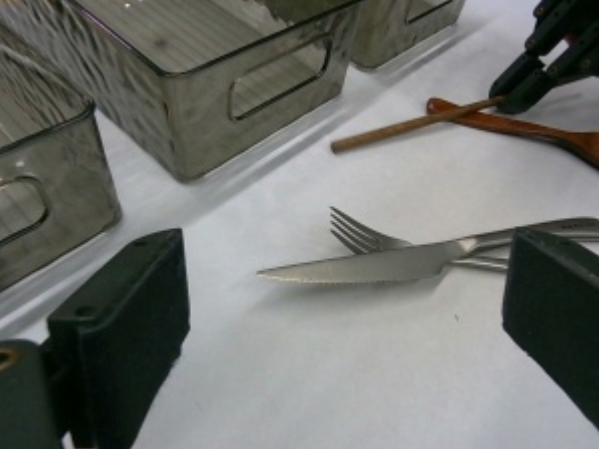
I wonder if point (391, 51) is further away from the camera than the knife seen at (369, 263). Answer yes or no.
Yes
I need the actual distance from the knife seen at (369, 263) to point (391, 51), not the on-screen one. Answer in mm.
211mm
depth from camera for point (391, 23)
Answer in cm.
I'd estimate 32.6cm.
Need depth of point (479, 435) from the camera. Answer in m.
Its depth is about 0.195m.
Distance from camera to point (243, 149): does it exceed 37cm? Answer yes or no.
No
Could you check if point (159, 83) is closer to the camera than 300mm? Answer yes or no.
Yes
